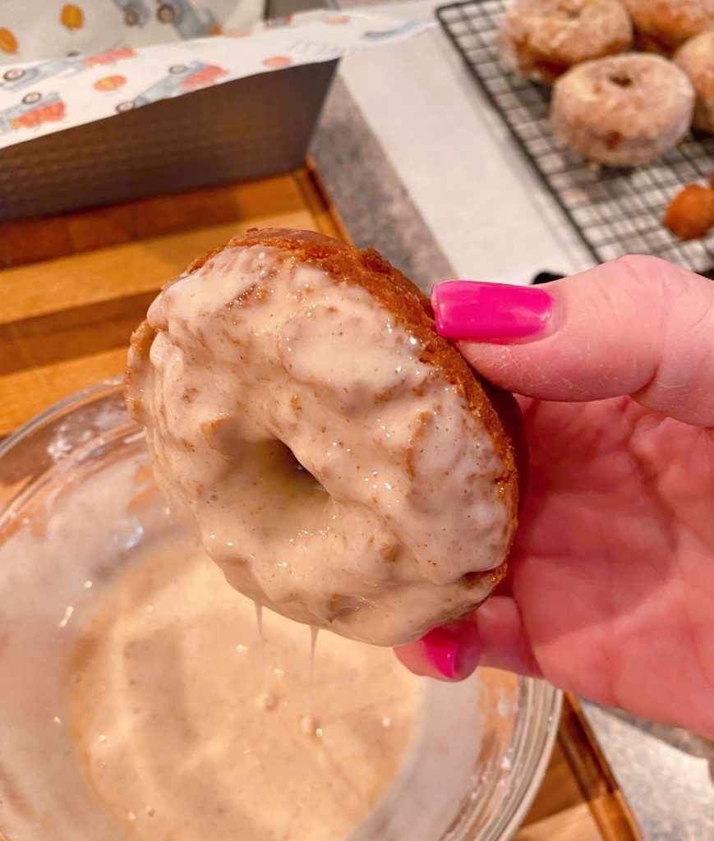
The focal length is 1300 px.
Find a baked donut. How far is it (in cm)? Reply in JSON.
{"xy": [328, 434], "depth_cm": 22.2}
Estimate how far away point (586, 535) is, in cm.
28.2
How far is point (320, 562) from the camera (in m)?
0.235
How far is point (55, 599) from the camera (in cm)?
31.2
